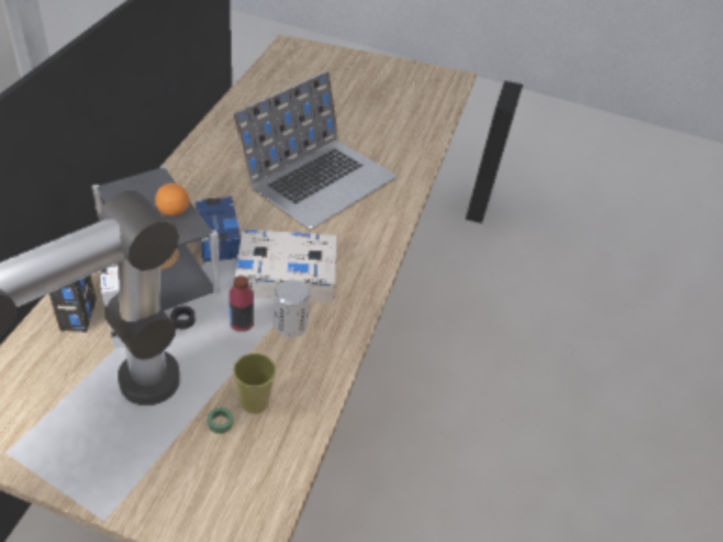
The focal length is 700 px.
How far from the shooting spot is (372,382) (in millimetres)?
2587

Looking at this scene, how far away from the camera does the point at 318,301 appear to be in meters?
1.585

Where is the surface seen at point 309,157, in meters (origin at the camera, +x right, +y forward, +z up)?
(-0.149, 1.972, 0.318)

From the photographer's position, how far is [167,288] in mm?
1557

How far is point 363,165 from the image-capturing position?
6.457ft

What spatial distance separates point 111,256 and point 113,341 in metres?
0.390

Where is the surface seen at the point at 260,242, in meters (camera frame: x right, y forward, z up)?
(-0.236, 1.618, 0.068)

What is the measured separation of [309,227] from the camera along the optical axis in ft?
5.764

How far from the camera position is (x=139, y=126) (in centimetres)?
211.0

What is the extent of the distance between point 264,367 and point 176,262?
427 millimetres

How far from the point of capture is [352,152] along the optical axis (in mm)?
2011

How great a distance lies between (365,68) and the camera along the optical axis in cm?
240.2

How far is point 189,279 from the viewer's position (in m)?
1.587

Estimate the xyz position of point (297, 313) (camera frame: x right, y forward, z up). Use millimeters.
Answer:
(-133, 1448, -87)
